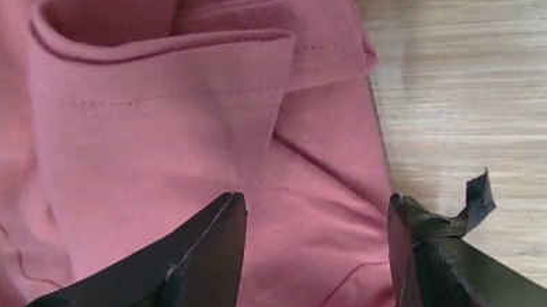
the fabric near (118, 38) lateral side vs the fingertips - left
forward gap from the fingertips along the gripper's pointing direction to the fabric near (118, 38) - 3.1 centimeters
